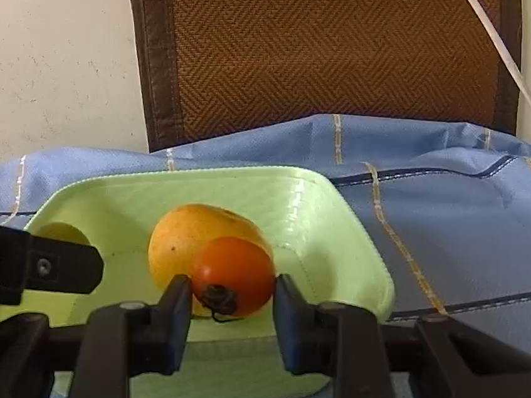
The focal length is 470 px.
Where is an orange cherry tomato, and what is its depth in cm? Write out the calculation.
Pixel: (235, 275)
Endpoints: (223, 317), (242, 239)
Apparent size = √((242 − 223)² + (317 − 239)²) = 80 px
Real size ≈ 2.4 cm
Distance from the camera = focal length × real size / apparent size = 470 × 2.4 / 80 = 14.1 cm
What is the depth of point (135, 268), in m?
0.29
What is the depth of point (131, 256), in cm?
30.0
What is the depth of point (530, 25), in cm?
40.5
